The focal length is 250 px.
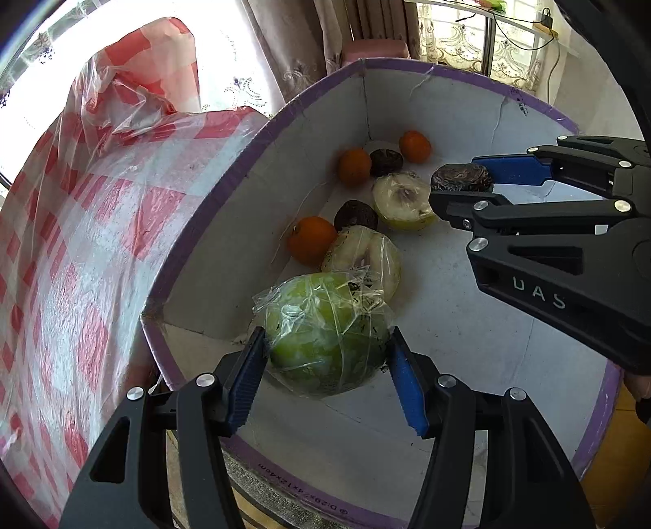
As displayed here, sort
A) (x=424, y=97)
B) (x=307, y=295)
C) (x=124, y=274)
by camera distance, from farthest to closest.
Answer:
(x=424, y=97) → (x=124, y=274) → (x=307, y=295)

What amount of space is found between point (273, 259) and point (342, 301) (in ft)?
0.425

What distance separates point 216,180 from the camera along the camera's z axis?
146 mm

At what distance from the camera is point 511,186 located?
0.717 feet

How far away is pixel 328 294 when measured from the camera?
0.332 feet

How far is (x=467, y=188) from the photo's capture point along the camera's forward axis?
0.119 meters

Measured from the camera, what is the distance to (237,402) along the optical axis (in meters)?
0.070

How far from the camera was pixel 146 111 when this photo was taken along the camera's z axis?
194 millimetres

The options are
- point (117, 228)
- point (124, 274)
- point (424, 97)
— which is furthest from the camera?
point (424, 97)

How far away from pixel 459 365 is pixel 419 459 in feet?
0.271

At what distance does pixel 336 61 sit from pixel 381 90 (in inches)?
31.74

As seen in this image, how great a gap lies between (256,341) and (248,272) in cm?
10.0

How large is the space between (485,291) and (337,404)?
0.496 ft

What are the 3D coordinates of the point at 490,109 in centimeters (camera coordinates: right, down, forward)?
(16.4, -16.2, 17.3)

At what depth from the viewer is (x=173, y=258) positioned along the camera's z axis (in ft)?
0.409

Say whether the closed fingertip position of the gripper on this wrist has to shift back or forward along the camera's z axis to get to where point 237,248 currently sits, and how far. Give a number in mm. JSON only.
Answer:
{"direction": "forward", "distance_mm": 40}

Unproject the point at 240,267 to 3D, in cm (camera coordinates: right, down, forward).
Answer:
(-6.4, -0.2, 18.0)

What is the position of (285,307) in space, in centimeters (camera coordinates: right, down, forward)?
(-1.8, 1.6, 10.4)

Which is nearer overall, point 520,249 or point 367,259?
point 520,249

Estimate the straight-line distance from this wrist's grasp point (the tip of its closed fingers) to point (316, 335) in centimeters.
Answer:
3.9

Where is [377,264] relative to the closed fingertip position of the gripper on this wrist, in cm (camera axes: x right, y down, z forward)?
(3.8, -3.9, 5.7)

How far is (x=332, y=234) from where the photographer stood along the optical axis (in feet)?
0.669

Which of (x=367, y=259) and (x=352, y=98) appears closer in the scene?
(x=367, y=259)

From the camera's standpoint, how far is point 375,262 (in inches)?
7.40

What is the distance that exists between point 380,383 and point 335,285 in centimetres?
11.6

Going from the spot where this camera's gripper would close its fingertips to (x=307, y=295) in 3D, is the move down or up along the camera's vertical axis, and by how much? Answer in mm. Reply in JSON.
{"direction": "up", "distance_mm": 24}

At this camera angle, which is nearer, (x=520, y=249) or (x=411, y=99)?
(x=520, y=249)
